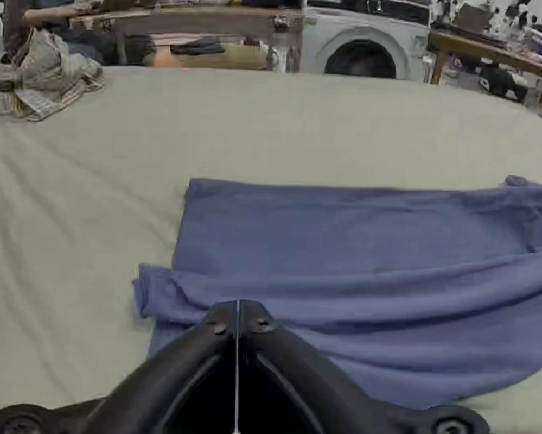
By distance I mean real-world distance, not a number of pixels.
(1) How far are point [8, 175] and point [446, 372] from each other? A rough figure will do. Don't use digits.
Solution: fifty-seven centimetres
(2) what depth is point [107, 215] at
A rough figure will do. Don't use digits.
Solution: thirty-two centimetres
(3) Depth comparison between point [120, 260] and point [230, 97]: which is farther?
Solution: point [230, 97]
